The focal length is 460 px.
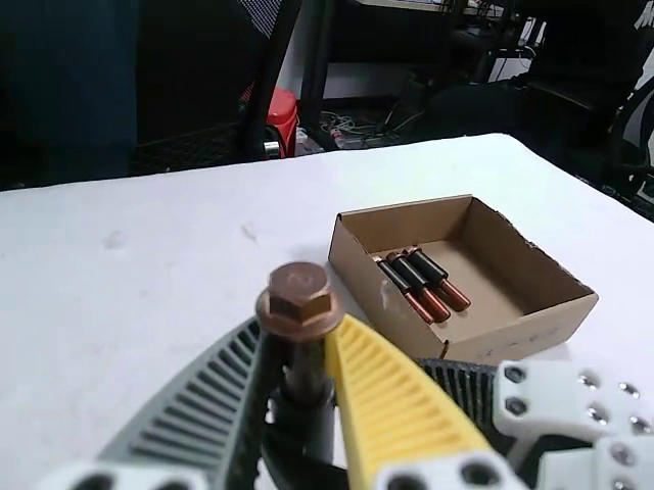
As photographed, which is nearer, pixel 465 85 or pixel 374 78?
pixel 465 85

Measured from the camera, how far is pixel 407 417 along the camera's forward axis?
0.291ft

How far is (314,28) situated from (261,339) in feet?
4.603

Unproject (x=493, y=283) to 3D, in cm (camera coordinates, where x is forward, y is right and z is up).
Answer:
(39.8, 15.0, -3.8)

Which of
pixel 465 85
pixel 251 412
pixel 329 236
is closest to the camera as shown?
pixel 251 412

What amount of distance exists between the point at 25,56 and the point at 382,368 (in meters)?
0.395

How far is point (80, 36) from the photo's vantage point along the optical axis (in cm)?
36.6

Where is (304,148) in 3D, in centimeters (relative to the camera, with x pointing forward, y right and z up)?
(144.5, -4.2, 28.4)

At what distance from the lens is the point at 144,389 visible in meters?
0.264

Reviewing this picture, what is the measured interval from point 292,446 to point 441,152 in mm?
509

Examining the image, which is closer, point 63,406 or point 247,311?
point 63,406

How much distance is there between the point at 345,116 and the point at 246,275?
4.782 ft

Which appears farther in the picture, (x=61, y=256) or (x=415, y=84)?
(x=415, y=84)

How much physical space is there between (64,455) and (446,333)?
24.8cm

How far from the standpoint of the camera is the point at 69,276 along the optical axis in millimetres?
316

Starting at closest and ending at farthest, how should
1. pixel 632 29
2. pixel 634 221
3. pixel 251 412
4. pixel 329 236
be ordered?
pixel 251 412, pixel 329 236, pixel 634 221, pixel 632 29

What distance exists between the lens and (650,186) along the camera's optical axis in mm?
1173

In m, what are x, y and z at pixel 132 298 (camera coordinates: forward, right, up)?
(0.312, -0.124, -0.040)

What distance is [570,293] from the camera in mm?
347

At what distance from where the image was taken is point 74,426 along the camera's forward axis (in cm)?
24.1

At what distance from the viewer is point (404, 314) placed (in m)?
0.291

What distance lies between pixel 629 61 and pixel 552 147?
25.3cm

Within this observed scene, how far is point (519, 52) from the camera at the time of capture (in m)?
1.290
